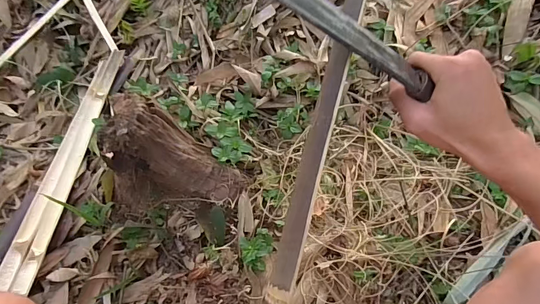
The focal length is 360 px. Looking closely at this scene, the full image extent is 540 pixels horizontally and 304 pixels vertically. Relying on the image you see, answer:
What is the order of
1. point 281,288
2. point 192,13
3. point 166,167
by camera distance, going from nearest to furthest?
point 281,288 < point 166,167 < point 192,13

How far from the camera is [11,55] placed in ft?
3.313

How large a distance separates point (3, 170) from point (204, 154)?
496mm

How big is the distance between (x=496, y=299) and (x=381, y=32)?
2.455 ft

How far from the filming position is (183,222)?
0.731 metres

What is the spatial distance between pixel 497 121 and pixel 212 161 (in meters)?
0.527

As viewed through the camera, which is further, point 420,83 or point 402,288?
point 402,288

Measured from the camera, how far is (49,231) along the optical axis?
73.9 centimetres

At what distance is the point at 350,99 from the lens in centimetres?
89.8

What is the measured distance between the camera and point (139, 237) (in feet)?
2.363

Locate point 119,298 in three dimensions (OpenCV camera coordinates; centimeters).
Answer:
(-28.6, 27.8, 69.2)

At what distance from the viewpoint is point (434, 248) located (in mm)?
688

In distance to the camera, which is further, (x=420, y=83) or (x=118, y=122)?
(x=118, y=122)

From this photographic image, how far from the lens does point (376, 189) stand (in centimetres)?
79.2

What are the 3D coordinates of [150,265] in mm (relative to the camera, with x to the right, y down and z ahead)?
(-236, 225, 720)

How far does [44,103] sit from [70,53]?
0.169 m

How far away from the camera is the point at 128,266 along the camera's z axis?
71.1 centimetres

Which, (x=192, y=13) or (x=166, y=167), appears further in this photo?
(x=192, y=13)

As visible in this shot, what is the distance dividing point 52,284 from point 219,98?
54.0 cm

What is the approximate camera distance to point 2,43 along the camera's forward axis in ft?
3.467

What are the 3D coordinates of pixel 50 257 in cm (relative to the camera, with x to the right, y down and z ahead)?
(-44.7, 21.5, 74.4)

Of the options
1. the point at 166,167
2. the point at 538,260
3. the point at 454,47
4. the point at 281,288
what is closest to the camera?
the point at 281,288

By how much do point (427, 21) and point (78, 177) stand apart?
3.125 feet
